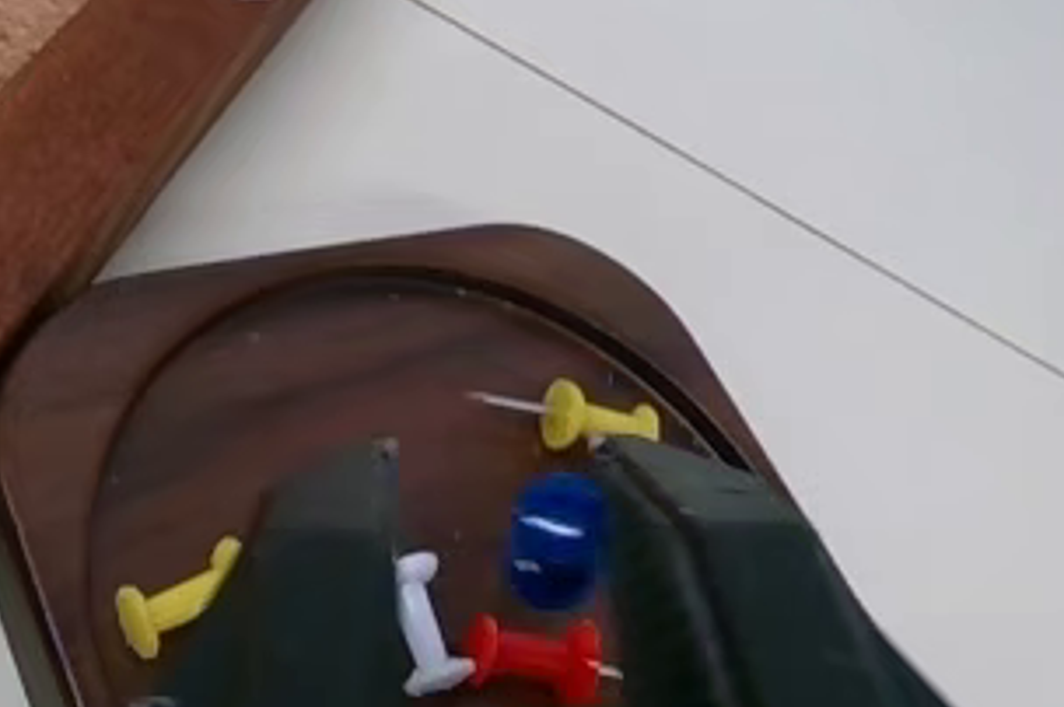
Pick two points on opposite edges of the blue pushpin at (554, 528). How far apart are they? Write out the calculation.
Real size ≈ 1.6 cm
Endpoints: (554, 474), (554, 614)
Size in the image = 614 − 474 = 140 px
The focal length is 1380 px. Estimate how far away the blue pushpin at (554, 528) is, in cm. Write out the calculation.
Distance = focal length × real size / size in the image = 1380 × 1.6 / 140 = 15.8 cm
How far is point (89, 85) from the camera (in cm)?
15.7
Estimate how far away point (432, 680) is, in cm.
13.6
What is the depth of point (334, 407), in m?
0.151
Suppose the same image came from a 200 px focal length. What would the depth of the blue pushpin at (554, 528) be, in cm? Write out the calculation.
Distance = focal length × real size / size in the image = 200 × 1.6 / 140 = 2.3 cm
